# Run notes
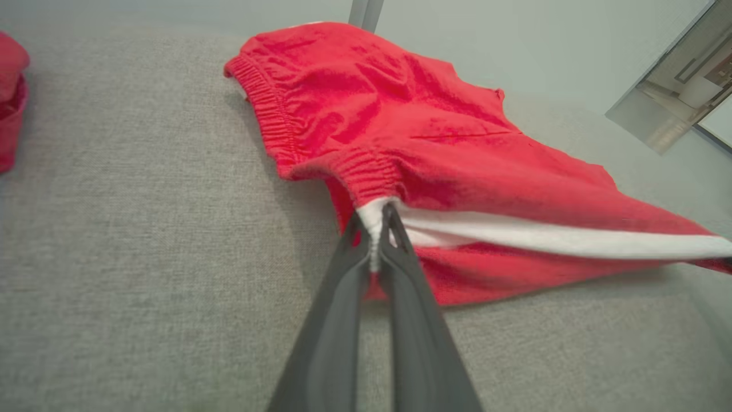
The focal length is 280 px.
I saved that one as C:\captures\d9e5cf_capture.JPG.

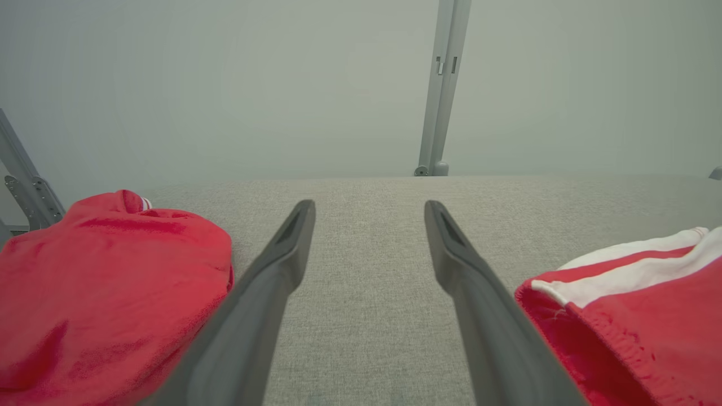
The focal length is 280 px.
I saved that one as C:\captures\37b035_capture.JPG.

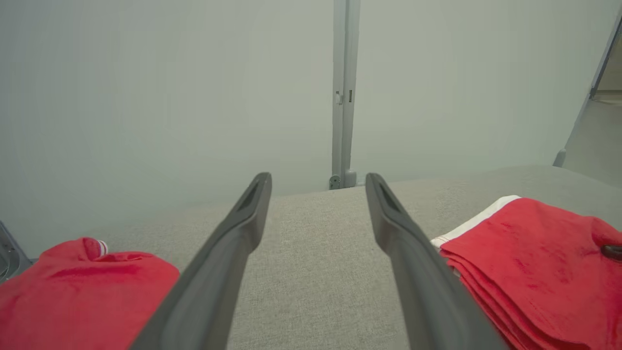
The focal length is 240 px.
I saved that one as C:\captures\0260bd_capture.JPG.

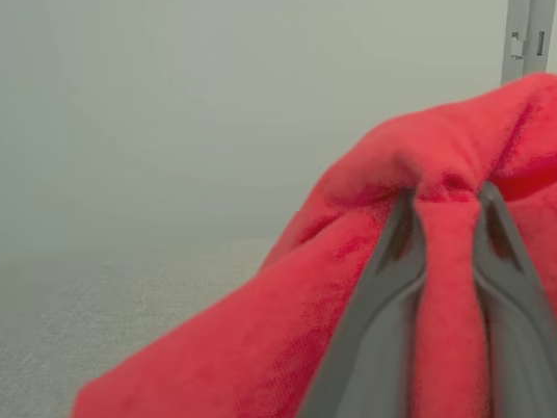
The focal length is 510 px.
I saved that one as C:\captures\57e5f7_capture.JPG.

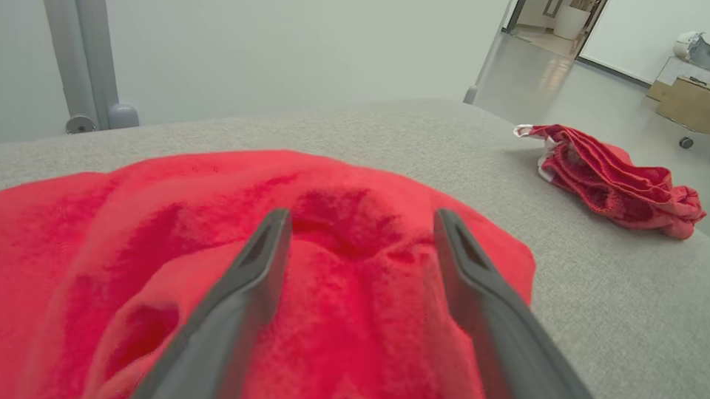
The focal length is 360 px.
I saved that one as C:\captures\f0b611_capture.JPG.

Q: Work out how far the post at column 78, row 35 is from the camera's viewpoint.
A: It's roughly 46.0 cm from the lens.
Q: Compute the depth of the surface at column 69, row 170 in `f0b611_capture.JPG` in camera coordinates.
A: 22.3 cm or so.
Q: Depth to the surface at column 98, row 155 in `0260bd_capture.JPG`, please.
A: I'd say 59.3 cm.
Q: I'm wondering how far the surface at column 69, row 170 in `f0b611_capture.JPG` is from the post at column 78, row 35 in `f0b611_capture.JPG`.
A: Approximately 35.9 cm.
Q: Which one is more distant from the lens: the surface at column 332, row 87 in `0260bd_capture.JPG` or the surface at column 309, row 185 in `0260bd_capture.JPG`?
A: Looks like the surface at column 309, row 185 in `0260bd_capture.JPG`.
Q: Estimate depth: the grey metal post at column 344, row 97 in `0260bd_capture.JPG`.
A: 68.2 cm.
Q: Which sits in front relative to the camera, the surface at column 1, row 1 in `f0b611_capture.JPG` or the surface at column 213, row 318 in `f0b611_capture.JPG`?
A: That would be the surface at column 213, row 318 in `f0b611_capture.JPG`.
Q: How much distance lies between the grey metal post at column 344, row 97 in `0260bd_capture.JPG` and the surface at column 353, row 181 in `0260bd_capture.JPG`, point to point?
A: ~27.9 cm
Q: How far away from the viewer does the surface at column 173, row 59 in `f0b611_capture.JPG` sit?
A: About 55.9 cm from the camera.
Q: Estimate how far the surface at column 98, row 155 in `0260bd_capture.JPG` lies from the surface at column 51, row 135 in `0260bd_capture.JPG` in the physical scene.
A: 10.7 cm or so.
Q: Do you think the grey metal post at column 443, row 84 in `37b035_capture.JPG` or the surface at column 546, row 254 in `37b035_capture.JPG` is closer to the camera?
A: The closer one is the surface at column 546, row 254 in `37b035_capture.JPG`.
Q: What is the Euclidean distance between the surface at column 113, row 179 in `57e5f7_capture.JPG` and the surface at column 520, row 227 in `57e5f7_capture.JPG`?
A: Somewhere around 76.3 cm.
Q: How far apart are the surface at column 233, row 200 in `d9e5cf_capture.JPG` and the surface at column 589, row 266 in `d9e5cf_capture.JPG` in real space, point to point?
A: Looks like 20.8 cm.
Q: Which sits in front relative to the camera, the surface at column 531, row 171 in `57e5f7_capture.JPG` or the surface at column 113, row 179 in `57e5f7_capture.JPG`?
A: The surface at column 531, row 171 in `57e5f7_capture.JPG` is in front.
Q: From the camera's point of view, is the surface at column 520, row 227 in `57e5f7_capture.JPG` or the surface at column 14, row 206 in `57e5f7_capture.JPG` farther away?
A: I think the surface at column 14, row 206 in `57e5f7_capture.JPG`.
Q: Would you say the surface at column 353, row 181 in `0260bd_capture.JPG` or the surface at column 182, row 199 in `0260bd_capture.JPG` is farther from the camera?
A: The surface at column 353, row 181 in `0260bd_capture.JPG` is further.
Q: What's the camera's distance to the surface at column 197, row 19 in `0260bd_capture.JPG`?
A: Maybe 52.3 cm.
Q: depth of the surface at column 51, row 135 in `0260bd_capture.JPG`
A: I'd estimate 54.9 cm.
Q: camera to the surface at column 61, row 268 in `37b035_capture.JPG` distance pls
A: I'd say 18.4 cm.
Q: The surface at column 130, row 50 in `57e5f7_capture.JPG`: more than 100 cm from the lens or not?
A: No.
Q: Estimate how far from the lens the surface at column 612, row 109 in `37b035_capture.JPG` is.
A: About 69.5 cm from the camera.
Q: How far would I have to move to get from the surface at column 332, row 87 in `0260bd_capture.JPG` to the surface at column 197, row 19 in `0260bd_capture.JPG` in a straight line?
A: 35.7 cm or so.
